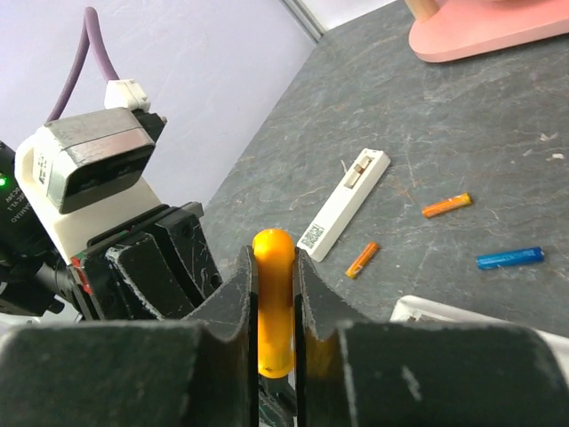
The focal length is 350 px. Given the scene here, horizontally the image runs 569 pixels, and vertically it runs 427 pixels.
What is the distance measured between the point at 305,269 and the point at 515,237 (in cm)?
21.9

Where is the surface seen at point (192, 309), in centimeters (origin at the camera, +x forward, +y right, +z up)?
(17.7, -4.6, -4.9)

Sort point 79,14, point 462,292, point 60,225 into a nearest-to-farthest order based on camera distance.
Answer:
point 60,225, point 462,292, point 79,14

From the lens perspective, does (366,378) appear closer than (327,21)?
Yes

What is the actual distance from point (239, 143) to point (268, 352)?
737 mm

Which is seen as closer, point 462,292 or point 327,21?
point 462,292

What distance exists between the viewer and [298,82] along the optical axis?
2.551 feet

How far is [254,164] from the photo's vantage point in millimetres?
697

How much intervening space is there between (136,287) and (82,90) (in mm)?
653

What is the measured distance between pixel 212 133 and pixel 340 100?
13.53 inches

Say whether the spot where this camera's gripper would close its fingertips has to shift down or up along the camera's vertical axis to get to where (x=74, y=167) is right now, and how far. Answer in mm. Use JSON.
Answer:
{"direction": "up", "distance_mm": 36}

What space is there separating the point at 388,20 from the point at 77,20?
57.5 cm

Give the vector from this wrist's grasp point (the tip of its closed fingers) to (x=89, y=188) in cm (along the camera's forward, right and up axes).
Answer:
(0.5, -8.5, 3.0)

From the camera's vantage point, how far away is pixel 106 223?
176mm

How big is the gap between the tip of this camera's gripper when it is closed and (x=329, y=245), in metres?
0.26

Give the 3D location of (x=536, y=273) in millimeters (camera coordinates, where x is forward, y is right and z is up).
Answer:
(240, 177, -42)

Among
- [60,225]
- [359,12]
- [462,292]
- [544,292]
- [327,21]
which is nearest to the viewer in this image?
[60,225]

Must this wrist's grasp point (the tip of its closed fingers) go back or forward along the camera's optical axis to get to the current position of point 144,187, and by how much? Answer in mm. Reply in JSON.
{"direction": "forward", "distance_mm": 44}

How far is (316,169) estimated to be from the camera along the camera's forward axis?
1.710 feet

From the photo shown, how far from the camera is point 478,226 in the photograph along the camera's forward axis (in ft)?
0.95

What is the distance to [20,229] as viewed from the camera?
19.2 centimetres

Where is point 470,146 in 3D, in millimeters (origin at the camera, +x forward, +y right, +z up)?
(341, 186, 67)

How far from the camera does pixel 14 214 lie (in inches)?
7.41

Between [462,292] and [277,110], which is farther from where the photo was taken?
[277,110]

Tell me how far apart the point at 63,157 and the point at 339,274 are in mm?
291

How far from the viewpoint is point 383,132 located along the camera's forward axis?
45.4cm

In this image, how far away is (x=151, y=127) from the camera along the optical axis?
6.73 inches
